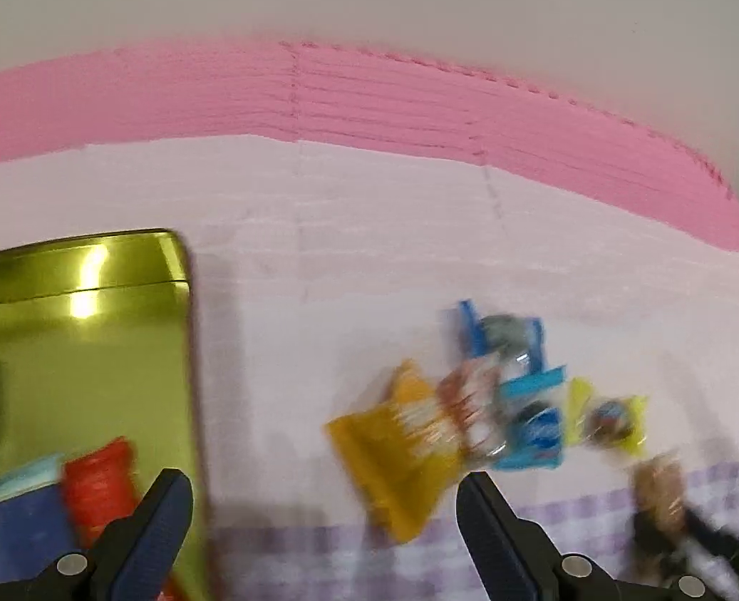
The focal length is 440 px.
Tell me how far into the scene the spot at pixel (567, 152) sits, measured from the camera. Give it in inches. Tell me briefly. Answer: Its depth is about 14.9 inches.
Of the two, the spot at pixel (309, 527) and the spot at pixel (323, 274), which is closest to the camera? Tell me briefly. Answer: The spot at pixel (309, 527) is nearer.
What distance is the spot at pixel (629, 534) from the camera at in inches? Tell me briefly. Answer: 8.5 inches or so.
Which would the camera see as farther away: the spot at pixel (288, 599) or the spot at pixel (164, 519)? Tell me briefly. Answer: The spot at pixel (288, 599), I'd say.
